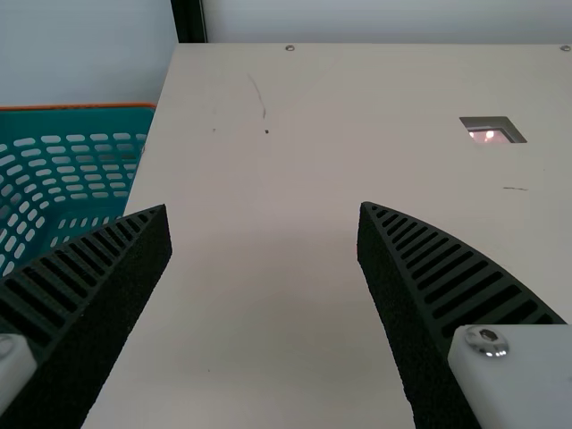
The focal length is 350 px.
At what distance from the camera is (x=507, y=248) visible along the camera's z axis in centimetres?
29.2

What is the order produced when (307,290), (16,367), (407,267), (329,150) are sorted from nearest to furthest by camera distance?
(16,367), (407,267), (307,290), (329,150)

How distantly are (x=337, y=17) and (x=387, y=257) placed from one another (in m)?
0.554

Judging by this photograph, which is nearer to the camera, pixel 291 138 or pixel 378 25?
pixel 291 138

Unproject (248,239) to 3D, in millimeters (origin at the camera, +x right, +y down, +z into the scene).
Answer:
(-31, 26, 290)

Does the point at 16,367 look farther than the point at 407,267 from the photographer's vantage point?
No

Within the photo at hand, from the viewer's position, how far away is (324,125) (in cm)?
39.6

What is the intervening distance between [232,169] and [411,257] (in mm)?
267

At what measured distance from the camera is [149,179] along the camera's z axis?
1.091ft

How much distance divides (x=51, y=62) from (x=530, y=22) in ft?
2.632

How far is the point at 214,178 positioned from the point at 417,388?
281 millimetres

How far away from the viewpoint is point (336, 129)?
39.3cm

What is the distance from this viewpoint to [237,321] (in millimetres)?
244

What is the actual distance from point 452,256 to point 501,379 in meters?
0.039

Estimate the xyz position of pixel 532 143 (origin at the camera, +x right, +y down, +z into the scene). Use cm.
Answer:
(27.6, -7.4, 38.7)

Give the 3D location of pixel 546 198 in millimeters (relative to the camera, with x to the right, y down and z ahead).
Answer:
(250, -10, 331)

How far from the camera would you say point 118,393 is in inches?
8.31

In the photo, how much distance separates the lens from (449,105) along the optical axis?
433 mm

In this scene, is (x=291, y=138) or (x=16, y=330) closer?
(x=16, y=330)

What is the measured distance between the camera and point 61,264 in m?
0.092

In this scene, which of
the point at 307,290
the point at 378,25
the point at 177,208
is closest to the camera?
the point at 307,290

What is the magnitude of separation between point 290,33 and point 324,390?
53.0 cm

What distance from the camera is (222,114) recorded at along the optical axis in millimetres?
403
